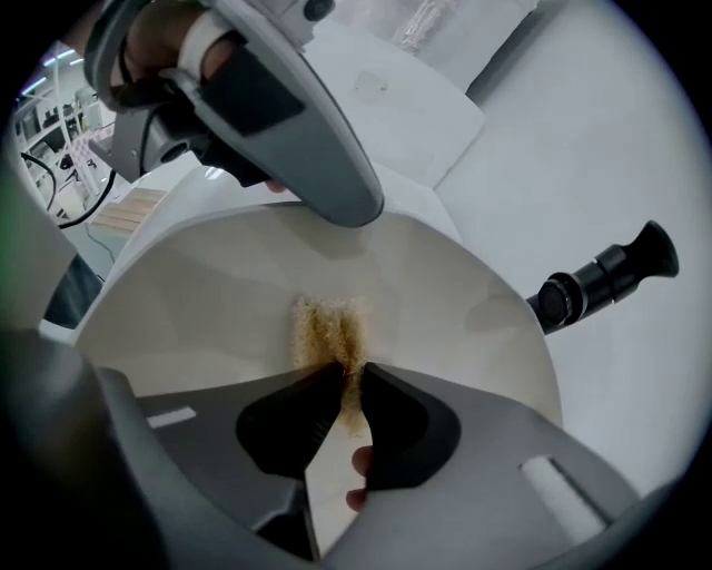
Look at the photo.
Seen from the camera, the yellow-brown scrubber seen at [328, 328] lies at a depth of 0.114 meters.
Measured from the camera, the closer of the point at [454, 139] and the point at [491, 365] is the point at [491, 365].
Weighing the point at [372, 238] against the point at [435, 200] for camera distance, the nearer is the point at [372, 238].
Of the point at [480, 205] and the point at [496, 381], the one in front from the camera's view is the point at [496, 381].
The point at [435, 200] lies at a distance from the yellow-brown scrubber seen at [328, 328] of about 0.370 meters.
